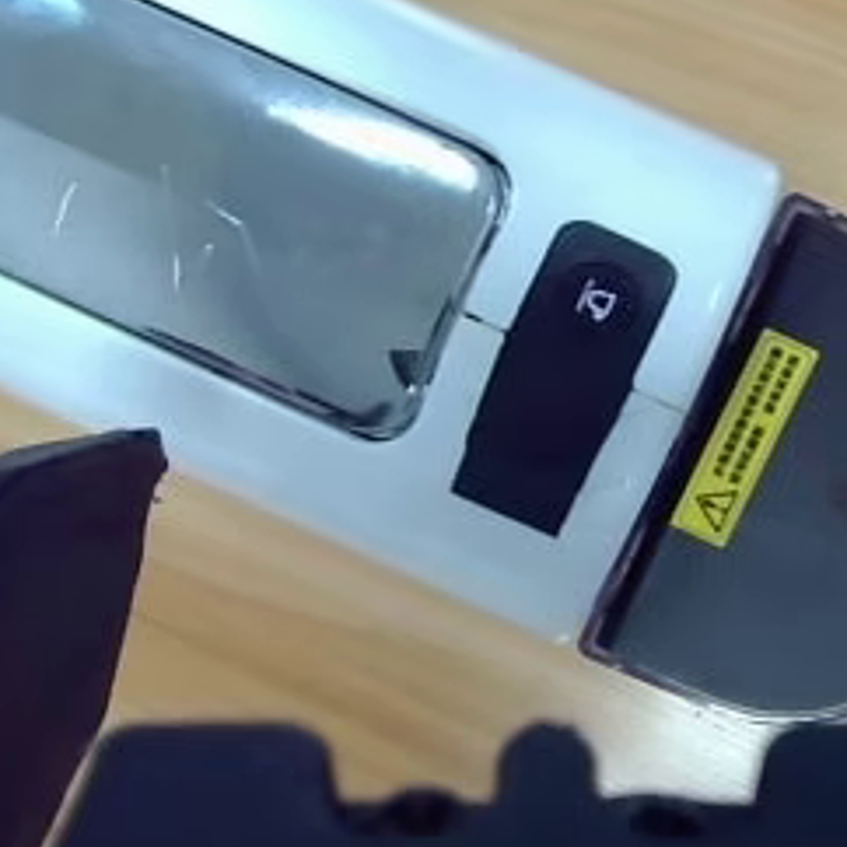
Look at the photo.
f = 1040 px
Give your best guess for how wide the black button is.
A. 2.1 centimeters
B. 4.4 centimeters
A
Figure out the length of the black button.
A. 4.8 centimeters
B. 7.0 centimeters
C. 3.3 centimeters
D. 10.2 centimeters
A
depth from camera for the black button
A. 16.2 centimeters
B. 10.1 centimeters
A
